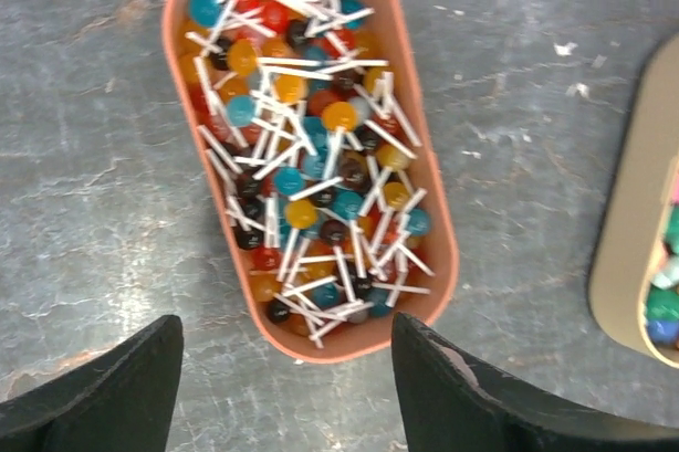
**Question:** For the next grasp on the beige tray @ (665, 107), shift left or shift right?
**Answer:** Right

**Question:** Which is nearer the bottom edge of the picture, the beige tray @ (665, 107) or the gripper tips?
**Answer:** The gripper tips

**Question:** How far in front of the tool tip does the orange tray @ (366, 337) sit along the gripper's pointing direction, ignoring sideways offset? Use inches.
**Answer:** 1.7 inches

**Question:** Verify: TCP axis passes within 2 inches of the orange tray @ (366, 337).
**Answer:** No

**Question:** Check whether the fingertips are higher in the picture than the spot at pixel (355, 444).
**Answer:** Yes

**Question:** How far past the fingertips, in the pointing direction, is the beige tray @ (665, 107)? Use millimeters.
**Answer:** 138 millimeters

